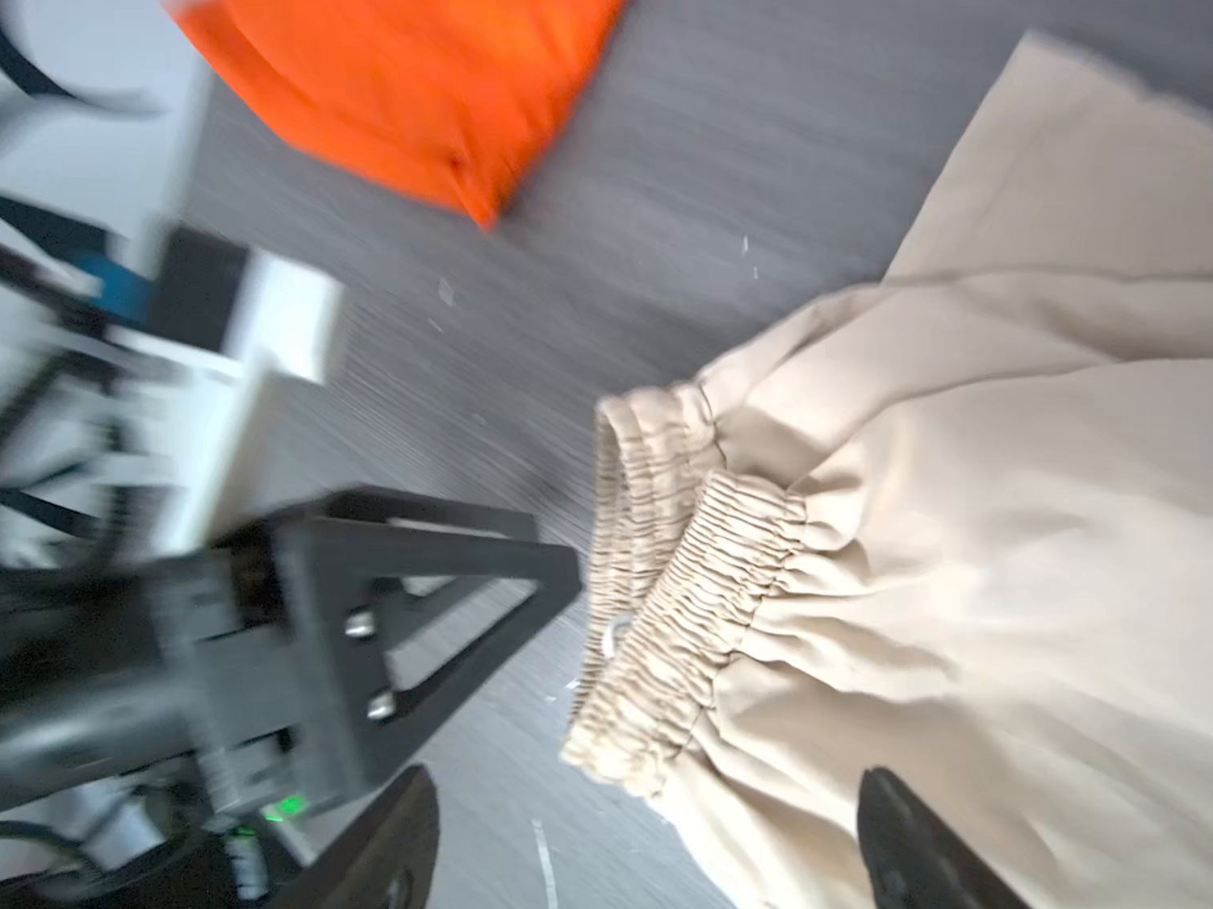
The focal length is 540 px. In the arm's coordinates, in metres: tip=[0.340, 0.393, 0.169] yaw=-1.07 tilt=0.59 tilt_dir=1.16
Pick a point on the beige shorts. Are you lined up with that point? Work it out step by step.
Beige shorts: at (1029, 537)
Where the gripper would land: (762, 623)
Offset right in the image ≈ 0.085 m
Offset up in the image ≈ 0.032 m
Image right, in the arm's axes = (cos(yaw), sin(yaw)) = (cos(-1.07), sin(-1.07)) = (0.480, -0.877)
Image up, in the arm's axes = (-sin(yaw), cos(yaw)) = (0.877, 0.480)
Move = offset right × image right + offset up × image up = 0.085 × (0.480, -0.877) + 0.032 × (0.877, 0.480) = (0.069, -0.059) m
Target = tip + move = (0.340, 0.393) + (0.069, -0.059) = (0.409, 0.334) m
Distance to move = √(0.069² + (-0.059)²) = 0.091 m
Lined up (within 0.02 m)? 0.091 ≥ 0.02, so no
